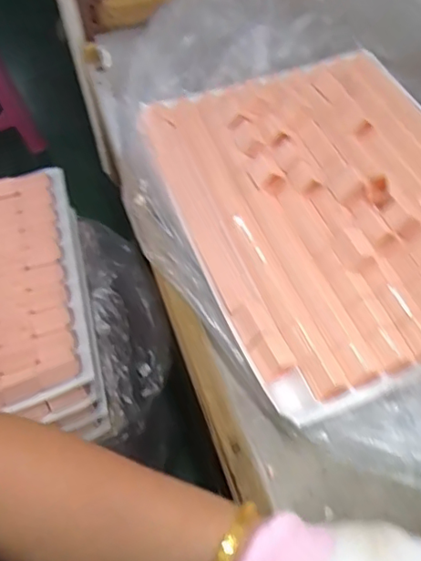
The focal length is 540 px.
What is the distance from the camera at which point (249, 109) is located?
1.897ft

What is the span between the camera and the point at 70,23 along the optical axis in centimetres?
72.4

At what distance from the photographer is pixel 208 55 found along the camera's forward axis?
0.62 m

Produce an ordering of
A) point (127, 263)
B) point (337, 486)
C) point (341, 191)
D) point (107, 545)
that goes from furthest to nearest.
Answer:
point (127, 263), point (341, 191), point (337, 486), point (107, 545)

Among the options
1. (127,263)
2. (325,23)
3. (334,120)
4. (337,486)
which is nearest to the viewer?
(337,486)

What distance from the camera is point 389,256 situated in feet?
1.54

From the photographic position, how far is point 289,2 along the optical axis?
640 millimetres

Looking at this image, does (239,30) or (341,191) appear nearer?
(341,191)

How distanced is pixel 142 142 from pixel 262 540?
391mm

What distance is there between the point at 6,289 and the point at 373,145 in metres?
0.43

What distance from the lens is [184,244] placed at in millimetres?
514

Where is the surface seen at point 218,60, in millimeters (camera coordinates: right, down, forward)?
(9, -264, 622)

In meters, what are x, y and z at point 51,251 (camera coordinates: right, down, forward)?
(-0.187, -0.036, 0.650)

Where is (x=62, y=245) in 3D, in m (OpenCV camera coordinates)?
(-0.176, -0.044, 0.652)

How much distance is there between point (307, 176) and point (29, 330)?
1.100 feet

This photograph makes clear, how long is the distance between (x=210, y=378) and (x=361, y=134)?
300 mm

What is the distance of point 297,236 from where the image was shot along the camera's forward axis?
492 millimetres

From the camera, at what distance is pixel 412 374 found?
42.9 cm

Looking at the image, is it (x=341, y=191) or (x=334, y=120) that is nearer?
(x=341, y=191)

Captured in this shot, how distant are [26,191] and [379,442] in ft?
1.72

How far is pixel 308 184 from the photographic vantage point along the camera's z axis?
1.688 feet

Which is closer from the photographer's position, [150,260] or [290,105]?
[150,260]

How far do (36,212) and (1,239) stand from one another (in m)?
0.06
